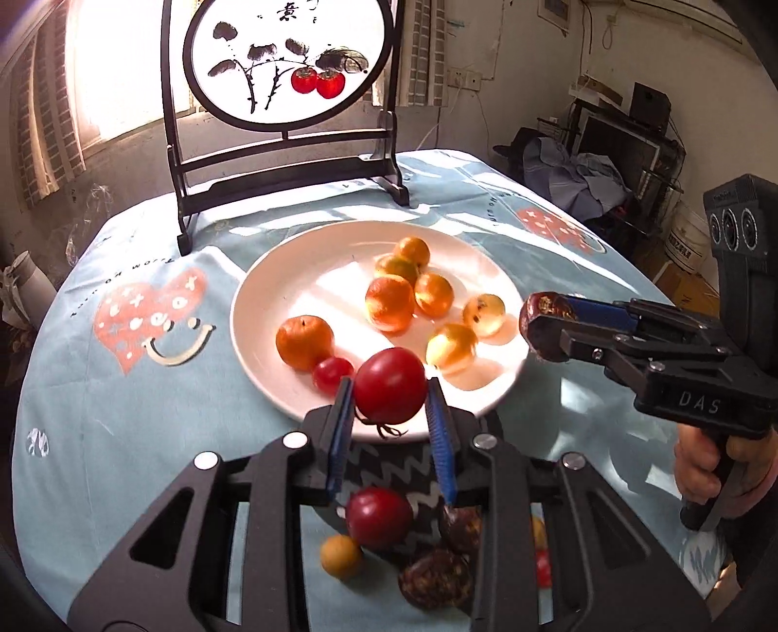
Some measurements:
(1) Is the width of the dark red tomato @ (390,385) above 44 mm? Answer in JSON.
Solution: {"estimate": false}
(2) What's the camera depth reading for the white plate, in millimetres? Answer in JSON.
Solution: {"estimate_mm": 307}
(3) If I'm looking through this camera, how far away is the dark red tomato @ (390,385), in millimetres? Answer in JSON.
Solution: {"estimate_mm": 105}
